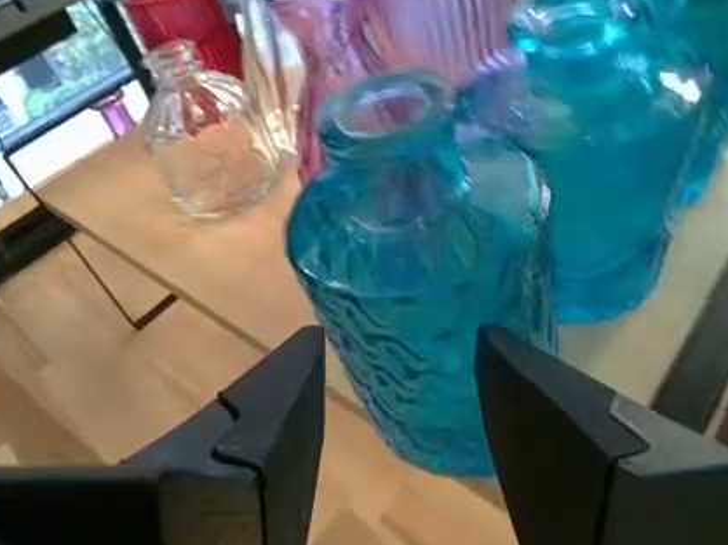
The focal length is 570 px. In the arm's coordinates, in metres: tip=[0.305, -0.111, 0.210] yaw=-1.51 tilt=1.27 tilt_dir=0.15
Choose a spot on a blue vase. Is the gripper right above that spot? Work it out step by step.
Blue vase: at (601, 108)
Spot straight below the gripper: below the image
Error right in the image ≈ 0.055 m
Error up in the image ≈ 0.055 m
Image right, in the arm's axes = (cos(yaw), sin(yaw)) = (cos(-1.51), sin(-1.51)) = (0.061, -0.998)
Image up, in the arm's axes = (-sin(yaw), cos(yaw)) = (0.998, 0.061)
Move = error right * image right + error up * image up = 0.055 * (0.061, -0.998) + 0.055 * (0.998, 0.061) = (0.058, -0.052) m
Goal = tip + move = (0.305, -0.111) + (0.058, -0.052) = (0.363, -0.163) m
Length of the move = sqrt(0.058^2 + (-0.052)^2) = 0.078 m
Lined up (within 0.02 m)? 0.078 >= 0.02, so no
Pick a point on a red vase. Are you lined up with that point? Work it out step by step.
Red vase: at (171, 4)
Spot straight below the gripper: below the image
Error right in the image ≈ -0.122 m
Error up in the image ≈ 0.295 m
Image right, in the arm's axes = (cos(yaw), sin(yaw)) = (cos(-1.51), sin(-1.51)) = (0.061, -0.998)
Image up, in the arm's axes = (-sin(yaw), cos(yaw)) = (0.998, 0.061)
Move = error right * image right + error up * image up = -0.122 * (0.061, -0.998) + 0.295 * (0.998, 0.061) = (0.287, 0.140) m
Goal = tip + move = (0.305, -0.111) + (0.287, 0.140) = (0.592, 0.029) m
Length of the move = sqrt(0.287^2 + 0.140^2) = 0.319 m
Lined up (within 0.02 m)? 0.319 >= 0.02, so no
